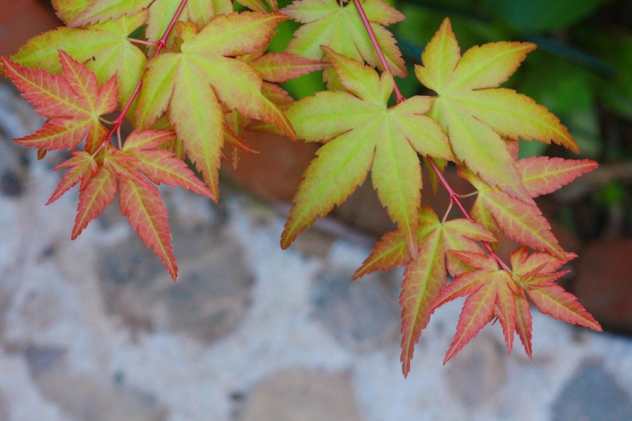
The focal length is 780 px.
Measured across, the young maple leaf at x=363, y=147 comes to 5.1 centimetres.
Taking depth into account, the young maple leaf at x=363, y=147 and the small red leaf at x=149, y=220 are 5.8 centimetres apart.
